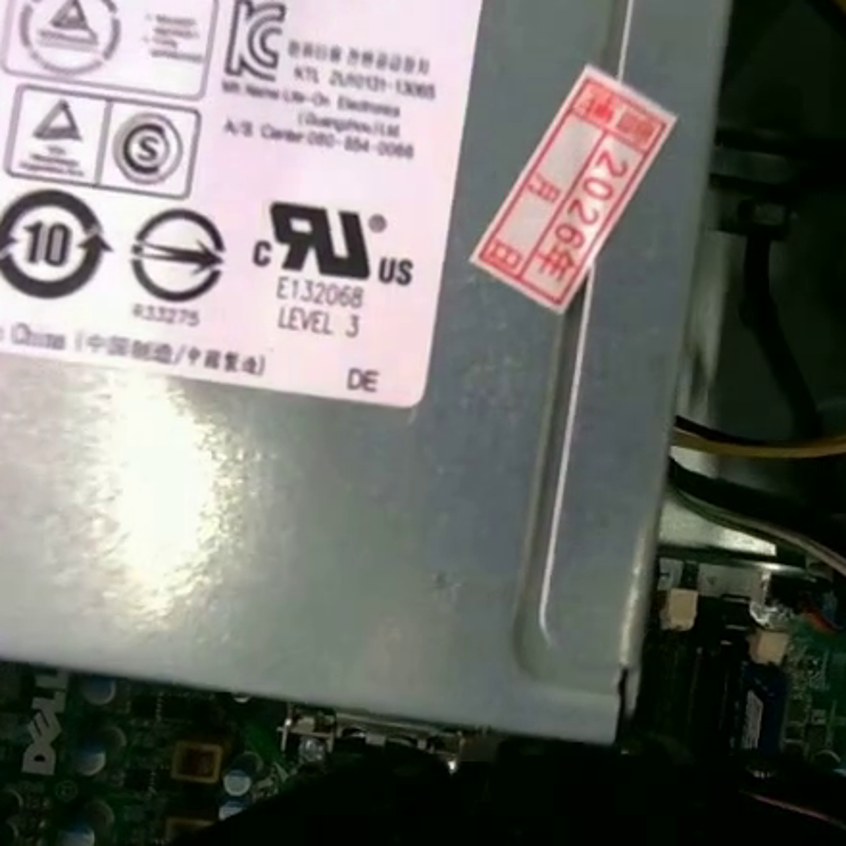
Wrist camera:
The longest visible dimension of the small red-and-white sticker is 0.6 inches.
